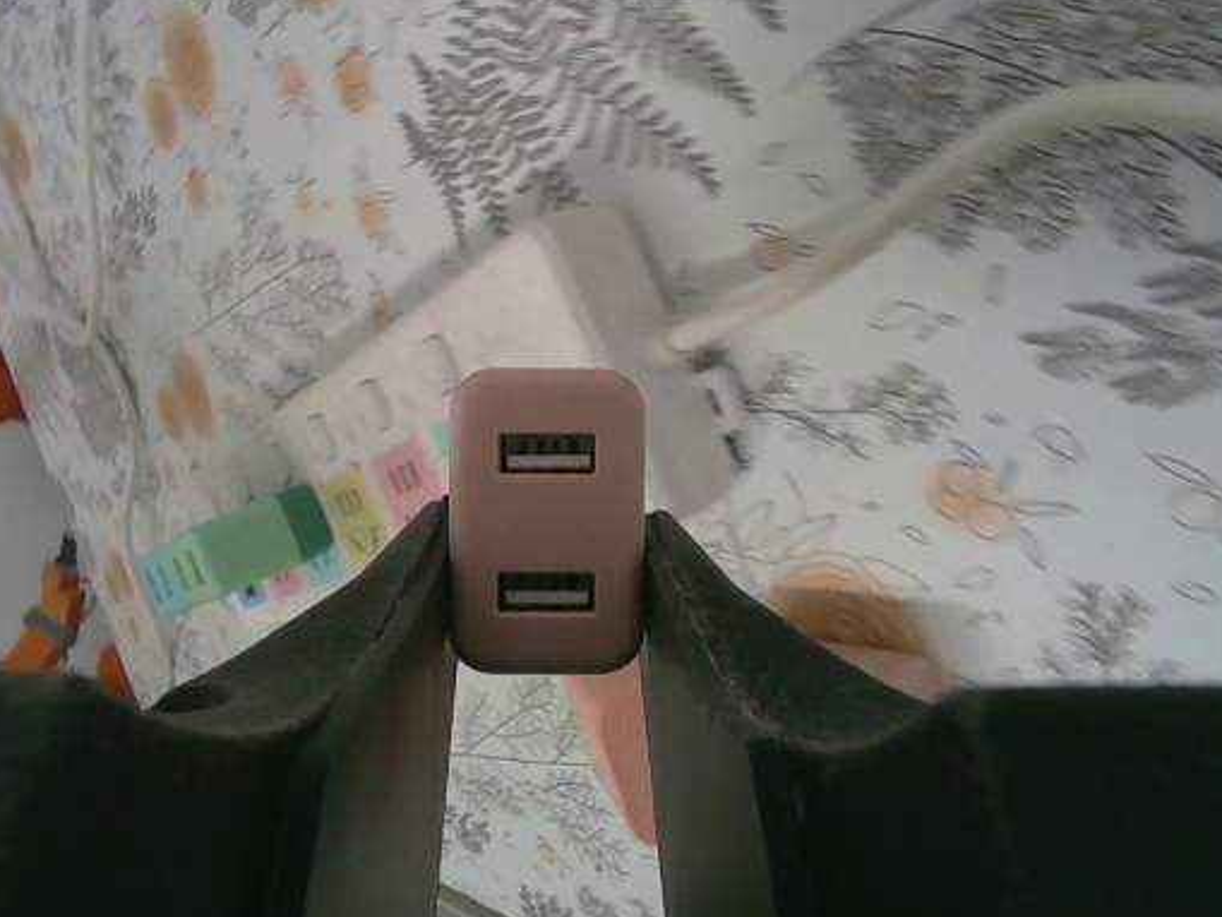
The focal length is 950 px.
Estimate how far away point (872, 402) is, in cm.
20.1
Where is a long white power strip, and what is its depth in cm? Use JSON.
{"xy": [565, 294], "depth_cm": 21.5}
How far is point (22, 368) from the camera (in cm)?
71.8
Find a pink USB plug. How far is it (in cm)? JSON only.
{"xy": [548, 442], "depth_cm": 12.0}
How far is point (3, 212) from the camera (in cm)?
63.0
